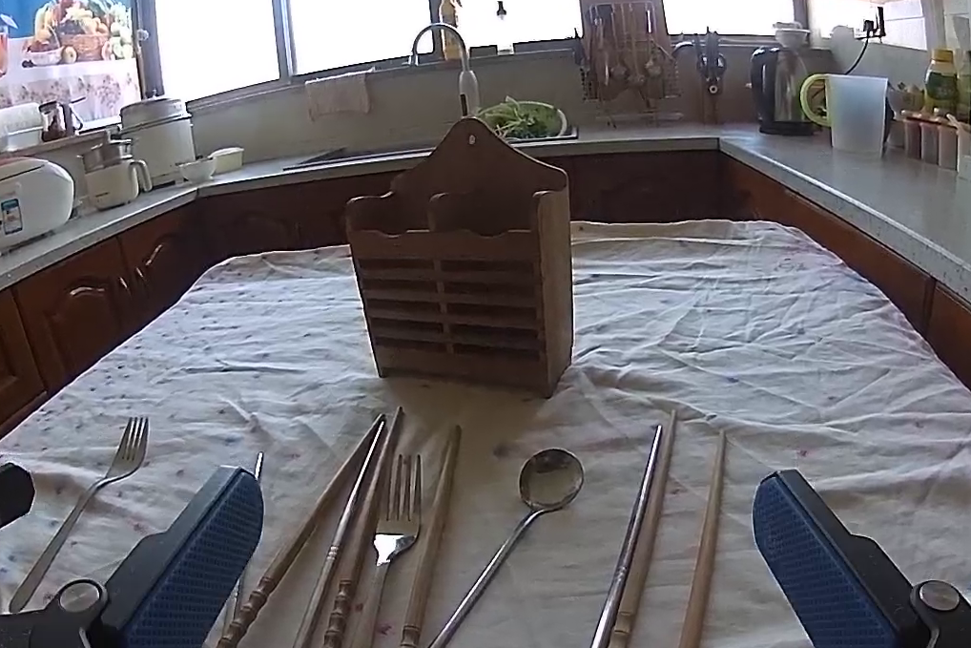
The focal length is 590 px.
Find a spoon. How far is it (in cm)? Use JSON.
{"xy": [494, 563], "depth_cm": 25.9}
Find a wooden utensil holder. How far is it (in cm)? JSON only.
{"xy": [463, 288], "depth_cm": 39.8}
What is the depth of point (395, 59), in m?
2.022
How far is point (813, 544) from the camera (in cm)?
8.0
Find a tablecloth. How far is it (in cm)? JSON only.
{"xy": [780, 353], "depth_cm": 41.4}
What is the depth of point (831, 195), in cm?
69.6
